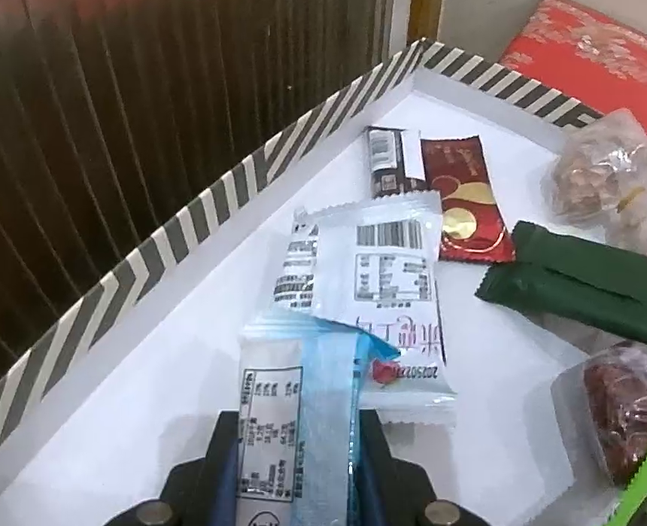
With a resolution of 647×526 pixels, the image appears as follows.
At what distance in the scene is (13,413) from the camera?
108mm

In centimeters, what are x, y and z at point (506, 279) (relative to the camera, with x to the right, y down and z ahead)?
(7.0, 0.5, 16.6)

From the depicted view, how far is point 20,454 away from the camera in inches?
4.51

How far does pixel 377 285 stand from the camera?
142 millimetres

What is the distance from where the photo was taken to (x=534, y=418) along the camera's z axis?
13.9 centimetres

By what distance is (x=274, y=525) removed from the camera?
3.45 inches

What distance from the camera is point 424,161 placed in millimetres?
211

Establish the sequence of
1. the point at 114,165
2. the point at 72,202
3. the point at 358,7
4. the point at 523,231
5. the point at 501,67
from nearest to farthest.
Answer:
the point at 523,231
the point at 501,67
the point at 72,202
the point at 114,165
the point at 358,7

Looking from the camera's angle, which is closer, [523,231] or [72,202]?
[523,231]

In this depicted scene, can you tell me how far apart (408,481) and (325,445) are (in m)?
0.020

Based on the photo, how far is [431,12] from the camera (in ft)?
2.065

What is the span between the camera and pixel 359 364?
0.335ft

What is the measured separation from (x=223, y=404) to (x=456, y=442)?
7.6 centimetres

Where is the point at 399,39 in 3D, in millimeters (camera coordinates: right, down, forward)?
(117, -335, 629)

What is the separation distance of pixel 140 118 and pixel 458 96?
20.9 centimetres

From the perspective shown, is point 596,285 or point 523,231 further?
point 523,231

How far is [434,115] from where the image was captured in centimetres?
24.9

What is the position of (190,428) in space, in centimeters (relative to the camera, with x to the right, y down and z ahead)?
(-4.2, 5.2, 13.4)

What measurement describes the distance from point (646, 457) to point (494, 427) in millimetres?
53

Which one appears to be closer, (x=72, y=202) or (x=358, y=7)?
(x=72, y=202)

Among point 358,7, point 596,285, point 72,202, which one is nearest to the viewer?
point 596,285

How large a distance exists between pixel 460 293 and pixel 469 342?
0.021 metres

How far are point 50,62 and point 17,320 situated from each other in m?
0.162
